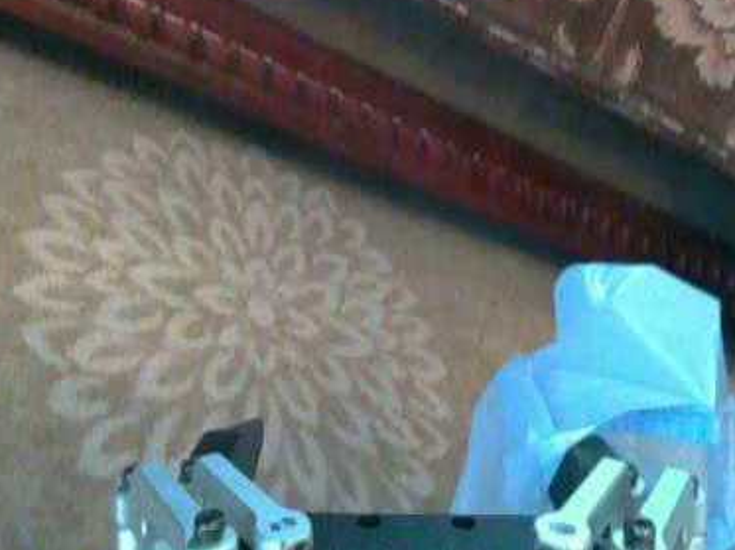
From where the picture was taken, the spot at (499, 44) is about 64.5 cm away.
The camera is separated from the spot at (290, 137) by 87.5 cm.
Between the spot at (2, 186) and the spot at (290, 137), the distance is 37.4 cm.
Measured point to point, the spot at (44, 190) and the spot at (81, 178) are 4.1 cm apart.
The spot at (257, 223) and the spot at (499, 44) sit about 30.9 cm from each other.
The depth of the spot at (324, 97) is 72.5 cm.
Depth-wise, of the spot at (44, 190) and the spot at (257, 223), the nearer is the spot at (44, 190).
